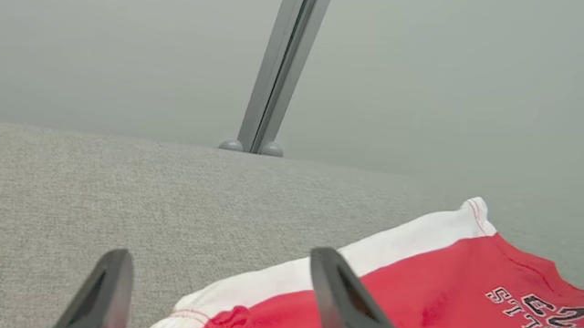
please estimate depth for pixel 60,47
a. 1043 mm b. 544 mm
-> b.
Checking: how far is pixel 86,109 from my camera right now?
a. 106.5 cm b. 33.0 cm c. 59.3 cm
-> c.
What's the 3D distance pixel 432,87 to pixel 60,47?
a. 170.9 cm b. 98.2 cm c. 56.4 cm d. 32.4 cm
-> c.
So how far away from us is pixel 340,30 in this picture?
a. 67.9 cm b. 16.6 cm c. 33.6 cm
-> a.
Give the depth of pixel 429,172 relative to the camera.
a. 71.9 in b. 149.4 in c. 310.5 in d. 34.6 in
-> d.
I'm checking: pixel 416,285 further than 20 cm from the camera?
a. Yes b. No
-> a.
